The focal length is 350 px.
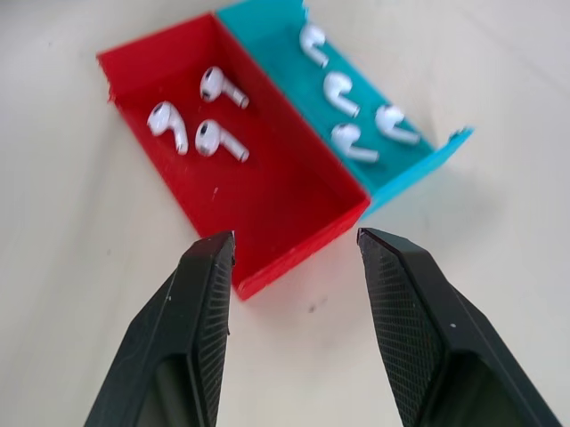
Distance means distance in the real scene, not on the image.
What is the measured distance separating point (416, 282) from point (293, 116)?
14.9cm

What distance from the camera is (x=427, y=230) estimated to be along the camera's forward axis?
0.20 m

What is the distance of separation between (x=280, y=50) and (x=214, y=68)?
0.200 feet

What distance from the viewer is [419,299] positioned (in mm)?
65

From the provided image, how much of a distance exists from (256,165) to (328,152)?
0.156 feet

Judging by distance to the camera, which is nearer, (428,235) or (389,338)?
(389,338)

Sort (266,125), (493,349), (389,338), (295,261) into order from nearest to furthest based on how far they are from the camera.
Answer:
(493,349)
(389,338)
(295,261)
(266,125)

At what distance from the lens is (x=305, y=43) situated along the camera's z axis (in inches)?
9.84

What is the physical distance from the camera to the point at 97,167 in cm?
21.1

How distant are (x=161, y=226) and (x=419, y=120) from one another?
0.18m

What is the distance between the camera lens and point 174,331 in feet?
0.20

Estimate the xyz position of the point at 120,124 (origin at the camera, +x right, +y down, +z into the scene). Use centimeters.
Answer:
(-10.2, -5.6, 22.7)

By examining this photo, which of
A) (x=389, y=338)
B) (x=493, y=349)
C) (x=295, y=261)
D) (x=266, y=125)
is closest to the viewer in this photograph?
(x=493, y=349)

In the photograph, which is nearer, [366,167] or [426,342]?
[426,342]

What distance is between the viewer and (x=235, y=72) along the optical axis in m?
0.23

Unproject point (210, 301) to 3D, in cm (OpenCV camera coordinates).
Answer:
(-1.3, 1.7, 6.8)

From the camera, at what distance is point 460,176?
0.728ft

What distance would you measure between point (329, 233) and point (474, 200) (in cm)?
10.7

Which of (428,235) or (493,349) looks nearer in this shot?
(493,349)

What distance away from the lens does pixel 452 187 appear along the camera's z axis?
0.22 metres

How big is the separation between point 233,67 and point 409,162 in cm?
12.7

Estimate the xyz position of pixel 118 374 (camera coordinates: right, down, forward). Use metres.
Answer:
(-0.026, 0.026, 0.057)

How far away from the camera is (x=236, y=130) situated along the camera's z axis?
225mm
